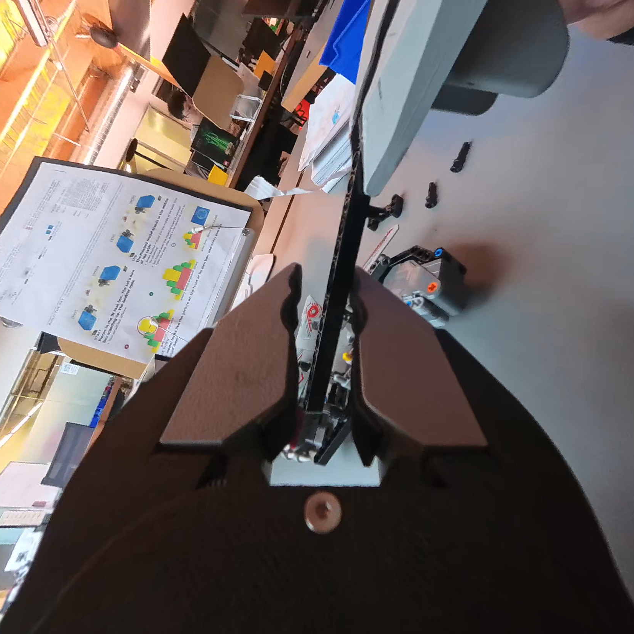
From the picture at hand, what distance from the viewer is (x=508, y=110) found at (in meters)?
0.210

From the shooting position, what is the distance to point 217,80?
5.616ft

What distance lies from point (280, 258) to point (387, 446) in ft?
1.663

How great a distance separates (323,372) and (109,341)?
1.553 feet

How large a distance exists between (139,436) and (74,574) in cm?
2.2

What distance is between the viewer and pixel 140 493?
59 millimetres

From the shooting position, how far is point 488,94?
0.121 metres

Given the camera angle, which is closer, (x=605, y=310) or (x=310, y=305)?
(x=605, y=310)

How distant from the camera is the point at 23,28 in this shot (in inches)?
152.58

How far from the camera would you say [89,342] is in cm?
48.2

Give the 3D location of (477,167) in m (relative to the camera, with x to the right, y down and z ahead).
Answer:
(0.119, -0.112, 0.219)

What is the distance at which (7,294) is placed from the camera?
1.693 ft

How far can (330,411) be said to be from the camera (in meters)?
0.221

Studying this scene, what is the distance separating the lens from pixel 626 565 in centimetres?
10.7

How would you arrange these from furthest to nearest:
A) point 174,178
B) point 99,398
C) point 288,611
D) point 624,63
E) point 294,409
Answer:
1. point 99,398
2. point 174,178
3. point 624,63
4. point 294,409
5. point 288,611

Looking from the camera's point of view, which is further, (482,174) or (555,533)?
(482,174)

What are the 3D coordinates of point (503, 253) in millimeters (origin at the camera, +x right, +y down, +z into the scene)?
(113, -39, 180)

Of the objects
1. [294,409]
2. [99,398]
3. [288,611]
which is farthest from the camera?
[99,398]

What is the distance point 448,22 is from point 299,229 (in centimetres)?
45.0

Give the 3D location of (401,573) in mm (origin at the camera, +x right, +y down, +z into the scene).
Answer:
(12, 36, 46)

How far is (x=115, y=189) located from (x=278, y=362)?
59.9 centimetres

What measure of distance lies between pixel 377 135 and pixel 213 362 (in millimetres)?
86

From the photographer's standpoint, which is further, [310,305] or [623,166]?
[310,305]
